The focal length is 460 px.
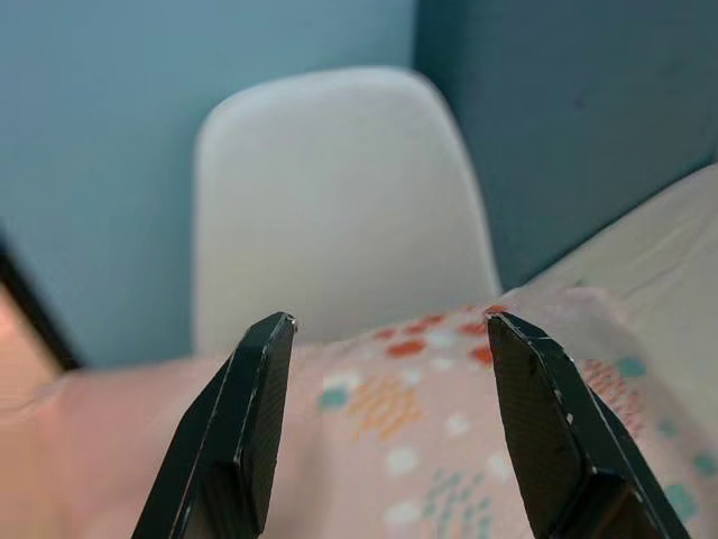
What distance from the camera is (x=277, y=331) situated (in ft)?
0.321

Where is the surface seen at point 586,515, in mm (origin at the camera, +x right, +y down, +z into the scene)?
(35, 38, 70)

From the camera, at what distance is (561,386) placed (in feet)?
0.259

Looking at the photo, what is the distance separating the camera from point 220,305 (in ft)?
1.525

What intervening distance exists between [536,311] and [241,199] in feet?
1.012

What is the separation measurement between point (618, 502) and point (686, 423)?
378 millimetres

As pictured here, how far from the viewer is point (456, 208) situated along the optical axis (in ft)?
1.722

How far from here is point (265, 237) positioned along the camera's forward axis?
0.463 m

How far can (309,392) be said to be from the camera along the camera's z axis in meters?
0.364

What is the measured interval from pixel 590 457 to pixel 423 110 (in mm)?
458

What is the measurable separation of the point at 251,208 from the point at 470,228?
251mm

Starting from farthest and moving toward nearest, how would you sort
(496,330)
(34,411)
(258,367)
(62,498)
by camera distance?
(34,411) → (62,498) → (496,330) → (258,367)

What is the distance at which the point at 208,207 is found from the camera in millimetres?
438

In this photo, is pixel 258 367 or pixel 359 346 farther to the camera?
pixel 359 346

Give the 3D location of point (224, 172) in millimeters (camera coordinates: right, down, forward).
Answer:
(-126, -91, 435)

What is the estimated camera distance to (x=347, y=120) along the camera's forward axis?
1.520ft

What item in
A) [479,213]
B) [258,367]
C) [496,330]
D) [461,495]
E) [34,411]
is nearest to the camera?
[258,367]

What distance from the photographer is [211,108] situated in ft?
1.405

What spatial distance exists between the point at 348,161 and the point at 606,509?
1.422ft

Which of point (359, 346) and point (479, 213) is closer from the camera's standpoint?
point (359, 346)

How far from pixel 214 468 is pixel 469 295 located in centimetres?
52.9

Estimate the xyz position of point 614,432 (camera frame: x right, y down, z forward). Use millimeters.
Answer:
(40, 26, 72)

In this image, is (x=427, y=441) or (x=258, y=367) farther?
(x=427, y=441)
